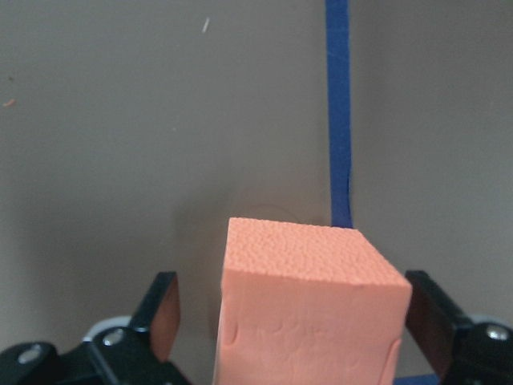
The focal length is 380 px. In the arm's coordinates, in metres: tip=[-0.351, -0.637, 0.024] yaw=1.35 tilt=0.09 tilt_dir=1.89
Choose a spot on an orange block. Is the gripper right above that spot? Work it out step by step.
Orange block: pixel (314, 306)
Spot straight below the gripper: (290, 282)
Gap right in the picture ≈ 0.002 m
Gap up in the picture ≈ 0.011 m (measured parallel to the ground, though from here the point appears below the landing spot)
Picture right, in the arm's axes = (cos(yaw), sin(yaw)) = (cos(1.35), sin(1.35)) = (0.219, 0.976)
Picture up, in the arm's axes = (-sin(yaw), cos(yaw)) = (-0.976, 0.219)
Move = gap right · picture right + gap up · picture up = 0.002 · (0.219, 0.976) + 0.011 · (-0.976, 0.219) = (-0.010, 0.004) m
Goal = tip + move = (-0.351, -0.637) + (-0.010, 0.004) = (-0.361, -0.633) m
Length of the move = √((-0.010)² + 0.004²) = 0.011 m
Lined up (within 0.02 m)? 0.011 < 0.02, so yes
